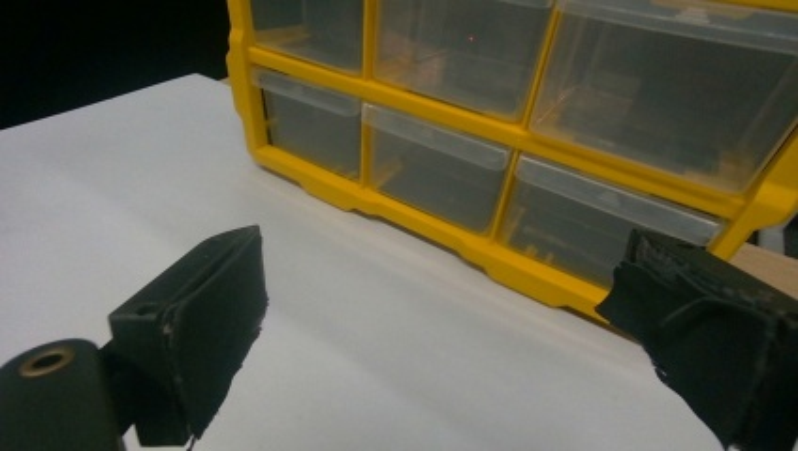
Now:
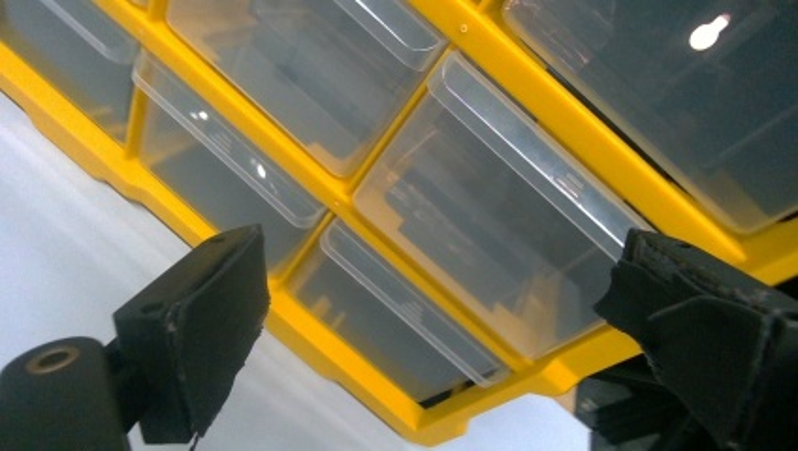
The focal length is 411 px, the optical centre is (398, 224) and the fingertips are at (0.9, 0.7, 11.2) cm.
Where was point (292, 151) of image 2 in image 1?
[475, 117]
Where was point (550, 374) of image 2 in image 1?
[765, 199]
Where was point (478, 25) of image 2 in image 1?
out of view
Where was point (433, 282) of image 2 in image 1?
[619, 167]
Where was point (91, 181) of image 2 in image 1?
[344, 213]
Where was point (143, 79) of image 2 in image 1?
[368, 120]
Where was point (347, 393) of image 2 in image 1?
[576, 316]
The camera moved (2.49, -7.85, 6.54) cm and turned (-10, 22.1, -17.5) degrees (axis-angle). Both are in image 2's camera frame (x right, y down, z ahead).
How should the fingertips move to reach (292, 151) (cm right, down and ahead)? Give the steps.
In image 1: (475, 117)
Lens distortion: small
Without the rotation = (475, 117) rotated by (10, -22.1, 17.5) degrees = (358, 44)
Disparity in y = 44 - 151 = -107 px
Pixels from centre = 44 - 224 = -180 px
Depth = (focal length * move down - pixels from centre * move ahead) / disparity = (411 * (-7.85) - (-180) * 6.54) / (-107) = (-3226.35 - (-1177.2)) / (-107) = -2049.15 / (-107) = 19.2 cm
Right of the camera = (x - centre x) * depth / focal length = (292 - 398) * 19.2 / 411 = -5.0 cm
Down from the camera = (y - centre y) * depth / focal length = (151 - 224) * 19.2 / 411 = -3.4 cm
From the fingertips = (right, down, depth) - fingertips = (-5.0, -3.4, 19.2) - (0.9, 0.7, 11.2) = (-5.9, -4.1, 8.0) cm
Would closing now pinch that exact spot? no
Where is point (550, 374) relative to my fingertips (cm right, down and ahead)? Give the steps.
In image 1: (765, 199)
Lens distortion: small
Without the rotation = (765, 199) rotated by (10, -22.1, 17.5) degrees = (550, 208)
Disparity in y = 208 - 374 = -166 px
Pixels from centre = 208 - 224 = -16 px
Depth = (focal length * move down - pixels from centre * move ahead) / disparity = (411 * (-7.85) - (-16) * 6.54) / (-166) = (-3226.35 - (-104.64)) / (-166) = -3121.71 / (-166) = 18.8 cm
Right of the camera = (x - centre x) * depth / focal length = (550 - 398) * 18.8 / 411 = 7.0 cm
Down from the camera = (y - centre y) * depth / focal length = (374 - 224) * 18.8 / 411 = 6.9 cm
From the fingertips = (right, down, depth) - fingertips = (7.0, 6.9, 18.8) - (0.9, 0.7, 11.2) = (6.1, 6.2, 7.6) cm
Would closing now pinch that exact spot? no
